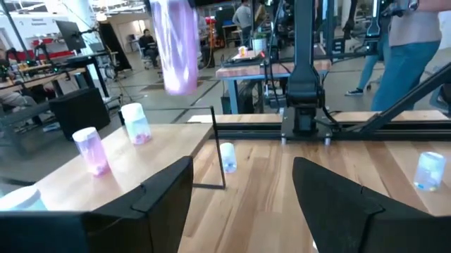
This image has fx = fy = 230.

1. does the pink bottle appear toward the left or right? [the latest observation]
left
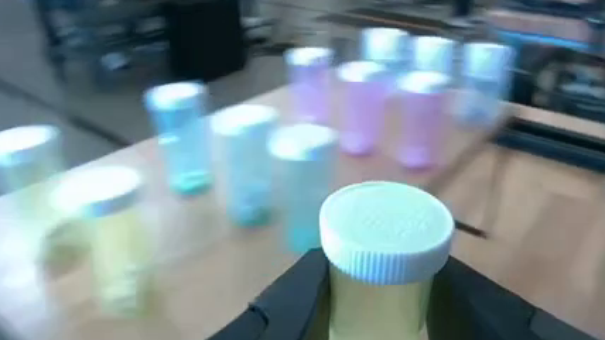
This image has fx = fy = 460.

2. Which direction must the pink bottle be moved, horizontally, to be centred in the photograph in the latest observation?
left
